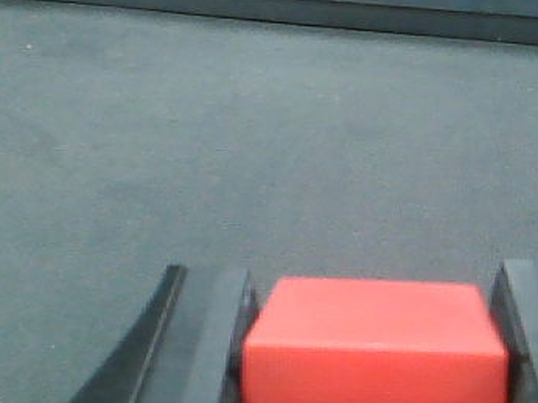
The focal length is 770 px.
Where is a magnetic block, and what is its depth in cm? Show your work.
Pixel: (373, 380)
Endpoints: (243, 391), (506, 391)
Apparent span = 506 - 243 = 263 px
Actual span ≈ 3.2 cm
Depth = focal length × actual span / apparent span = 770 × 3.2 / 263 = 9.4 cm
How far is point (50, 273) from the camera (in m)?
0.608
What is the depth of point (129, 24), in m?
1.112
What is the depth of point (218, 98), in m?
0.886
